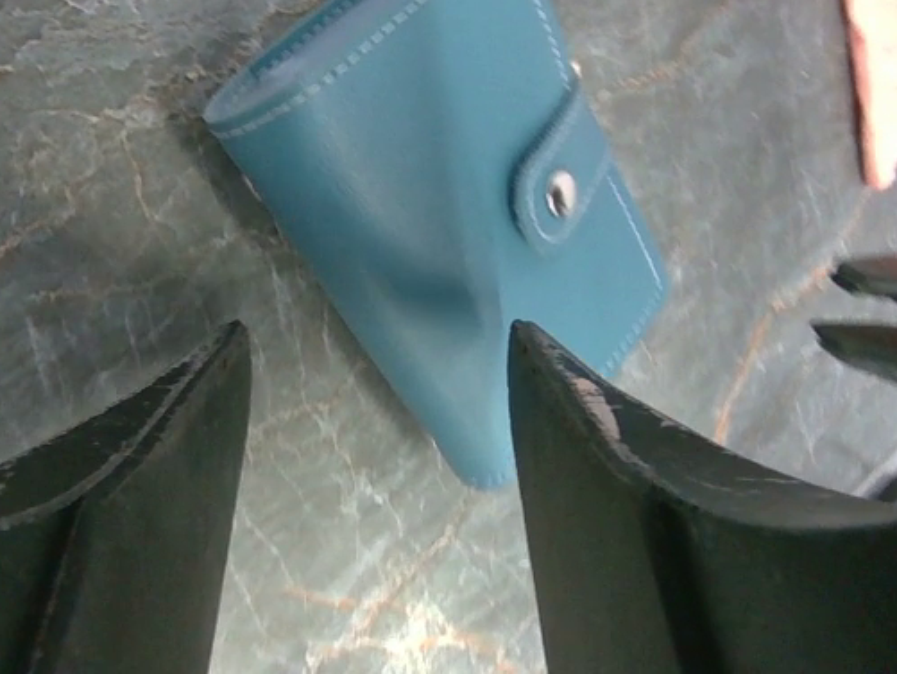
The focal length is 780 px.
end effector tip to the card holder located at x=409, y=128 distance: 1.6 inches
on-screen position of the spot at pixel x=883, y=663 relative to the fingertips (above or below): below
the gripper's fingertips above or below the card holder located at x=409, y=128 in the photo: below
